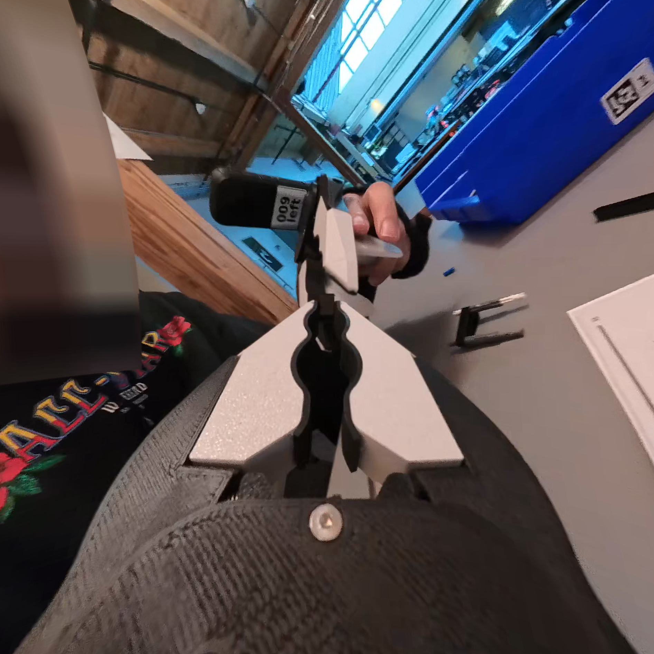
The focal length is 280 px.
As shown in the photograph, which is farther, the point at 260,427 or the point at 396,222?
the point at 396,222

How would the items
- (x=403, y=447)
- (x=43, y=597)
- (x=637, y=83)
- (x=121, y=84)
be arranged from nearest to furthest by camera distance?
(x=403, y=447) < (x=43, y=597) < (x=637, y=83) < (x=121, y=84)

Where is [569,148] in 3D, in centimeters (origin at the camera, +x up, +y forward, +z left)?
(17.2, 27.1, -23.4)

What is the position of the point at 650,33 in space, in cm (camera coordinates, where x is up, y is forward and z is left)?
(24.6, 23.5, -27.1)

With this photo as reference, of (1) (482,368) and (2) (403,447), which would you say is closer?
(2) (403,447)

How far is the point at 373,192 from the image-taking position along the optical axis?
0.697ft

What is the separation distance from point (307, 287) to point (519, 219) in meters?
0.250

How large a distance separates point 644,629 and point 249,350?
5.64 inches

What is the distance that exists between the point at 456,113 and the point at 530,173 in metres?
5.212

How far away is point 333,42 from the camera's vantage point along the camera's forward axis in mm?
4418

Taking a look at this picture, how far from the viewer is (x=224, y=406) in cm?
7.6

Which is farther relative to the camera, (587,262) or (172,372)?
(172,372)

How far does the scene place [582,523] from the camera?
0.105 meters

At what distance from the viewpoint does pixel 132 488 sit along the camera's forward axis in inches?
2.27

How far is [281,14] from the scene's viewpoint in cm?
372.1

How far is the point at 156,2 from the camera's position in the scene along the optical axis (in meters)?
2.396

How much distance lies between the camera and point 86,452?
0.768 feet

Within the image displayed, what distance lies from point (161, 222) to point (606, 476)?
967mm

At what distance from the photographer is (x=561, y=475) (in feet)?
0.395

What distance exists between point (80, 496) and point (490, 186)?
45.5cm

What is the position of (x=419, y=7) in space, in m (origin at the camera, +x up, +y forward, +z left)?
(5.022, 4.402, -1.455)

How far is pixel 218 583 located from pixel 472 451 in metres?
0.057

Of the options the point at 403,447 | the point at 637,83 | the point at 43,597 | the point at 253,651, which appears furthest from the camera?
the point at 637,83
